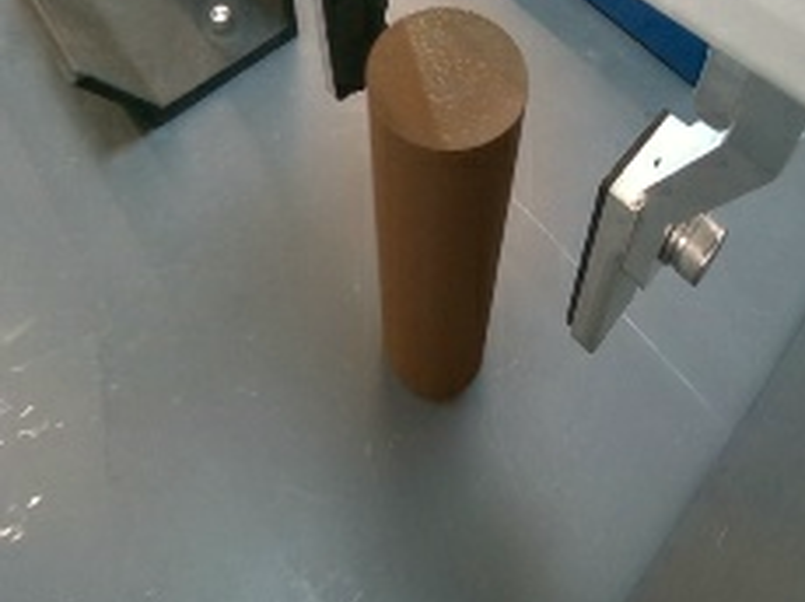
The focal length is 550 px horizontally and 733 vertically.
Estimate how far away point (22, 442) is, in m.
0.194
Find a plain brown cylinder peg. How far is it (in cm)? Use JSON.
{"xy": [446, 89], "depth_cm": 13.2}
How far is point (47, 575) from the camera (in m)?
0.176
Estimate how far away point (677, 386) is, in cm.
21.2
